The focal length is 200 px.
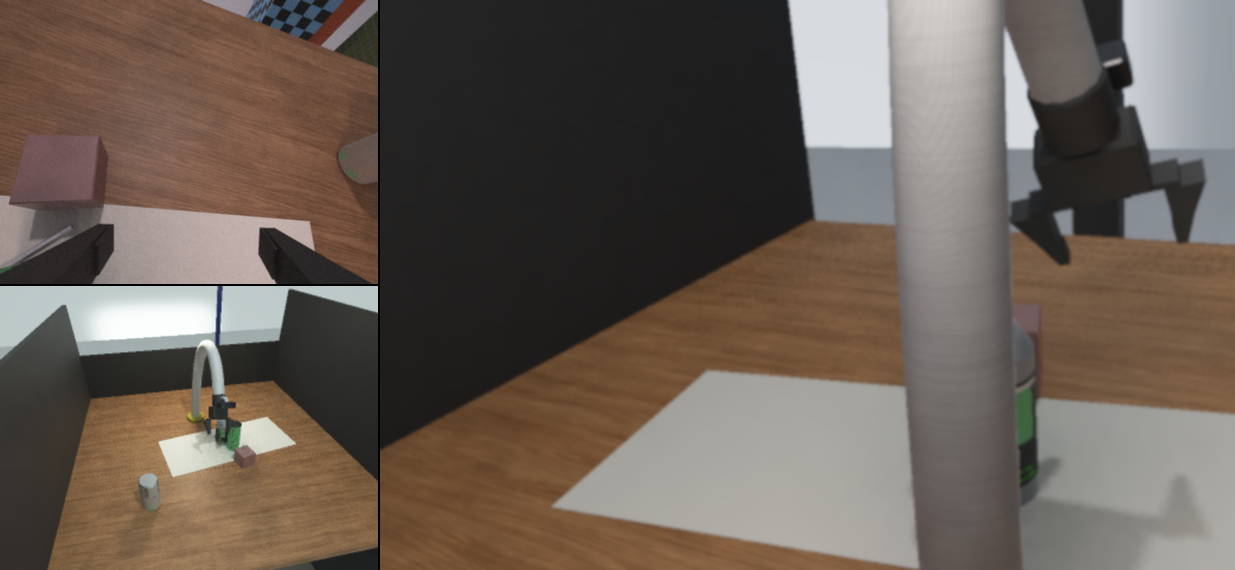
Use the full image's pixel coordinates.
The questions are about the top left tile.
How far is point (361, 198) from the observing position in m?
0.31

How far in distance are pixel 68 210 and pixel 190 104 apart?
0.21 metres

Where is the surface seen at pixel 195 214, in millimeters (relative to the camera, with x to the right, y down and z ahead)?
(8, 88, 245)

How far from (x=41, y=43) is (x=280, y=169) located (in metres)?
0.40

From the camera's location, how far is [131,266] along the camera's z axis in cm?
20.9

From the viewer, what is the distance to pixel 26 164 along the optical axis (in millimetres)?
170

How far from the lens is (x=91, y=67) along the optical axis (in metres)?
0.29

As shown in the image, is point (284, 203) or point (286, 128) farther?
point (286, 128)

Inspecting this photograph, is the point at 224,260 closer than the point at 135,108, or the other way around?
the point at 224,260

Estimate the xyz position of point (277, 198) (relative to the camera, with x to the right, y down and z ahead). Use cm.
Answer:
(12.3, 7.9, 27.8)

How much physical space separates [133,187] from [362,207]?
1.119 feet

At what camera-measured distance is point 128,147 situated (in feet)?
0.85

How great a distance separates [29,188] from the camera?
0.537 feet

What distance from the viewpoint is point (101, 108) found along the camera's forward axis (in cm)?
27.3

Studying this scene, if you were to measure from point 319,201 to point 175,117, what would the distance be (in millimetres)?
242

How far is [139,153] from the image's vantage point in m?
0.26

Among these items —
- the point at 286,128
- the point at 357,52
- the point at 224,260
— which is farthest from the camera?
the point at 357,52
